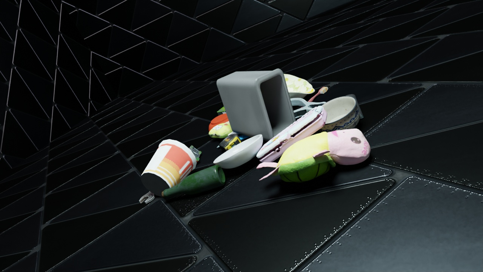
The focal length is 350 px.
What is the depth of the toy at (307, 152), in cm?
73.2
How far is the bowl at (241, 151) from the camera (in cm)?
92.9
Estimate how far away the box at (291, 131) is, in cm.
84.8
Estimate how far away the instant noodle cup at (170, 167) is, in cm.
98.3
